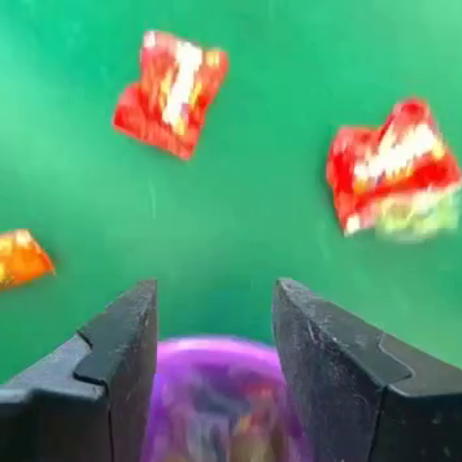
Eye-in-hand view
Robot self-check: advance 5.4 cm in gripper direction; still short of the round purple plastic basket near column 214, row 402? yes
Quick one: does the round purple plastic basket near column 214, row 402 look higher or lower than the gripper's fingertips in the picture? lower
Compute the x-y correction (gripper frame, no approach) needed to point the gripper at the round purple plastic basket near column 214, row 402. right: 1.0 cm; down: 15.5 cm
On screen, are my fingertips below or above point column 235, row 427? above
